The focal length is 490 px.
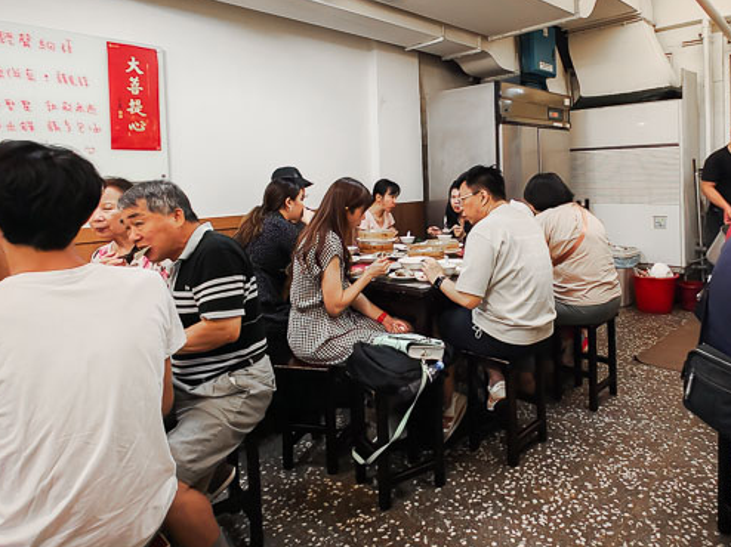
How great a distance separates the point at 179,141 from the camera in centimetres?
394

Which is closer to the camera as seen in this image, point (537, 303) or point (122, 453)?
point (122, 453)

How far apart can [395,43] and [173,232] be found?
3707 millimetres

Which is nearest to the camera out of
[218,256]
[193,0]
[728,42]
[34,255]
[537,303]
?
[34,255]

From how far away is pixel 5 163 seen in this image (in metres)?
1.14

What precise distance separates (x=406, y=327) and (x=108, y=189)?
1.86m

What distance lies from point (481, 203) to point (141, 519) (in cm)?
180

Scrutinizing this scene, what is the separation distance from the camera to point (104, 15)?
11.4 ft

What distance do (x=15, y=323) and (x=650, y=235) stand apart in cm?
544

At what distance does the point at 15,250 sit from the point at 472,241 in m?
1.60

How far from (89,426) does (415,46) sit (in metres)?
4.55

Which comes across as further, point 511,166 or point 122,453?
point 511,166

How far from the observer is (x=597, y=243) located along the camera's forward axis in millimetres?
2610

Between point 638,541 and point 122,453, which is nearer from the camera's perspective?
point 122,453

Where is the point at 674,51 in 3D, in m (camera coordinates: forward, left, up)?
(5.15, -3.79, 2.72)

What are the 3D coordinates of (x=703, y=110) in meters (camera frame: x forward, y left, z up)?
(5.02, -4.01, 1.92)

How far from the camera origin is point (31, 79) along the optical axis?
10.9 ft

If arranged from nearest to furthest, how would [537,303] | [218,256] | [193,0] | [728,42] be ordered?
[218,256]
[537,303]
[193,0]
[728,42]

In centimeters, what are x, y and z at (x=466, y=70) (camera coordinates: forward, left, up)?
(524, -118, 235)

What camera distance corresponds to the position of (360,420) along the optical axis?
2316mm

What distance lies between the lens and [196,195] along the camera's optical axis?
4076 mm

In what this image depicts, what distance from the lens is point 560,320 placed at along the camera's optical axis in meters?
2.68

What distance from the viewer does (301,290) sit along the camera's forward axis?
7.61 ft
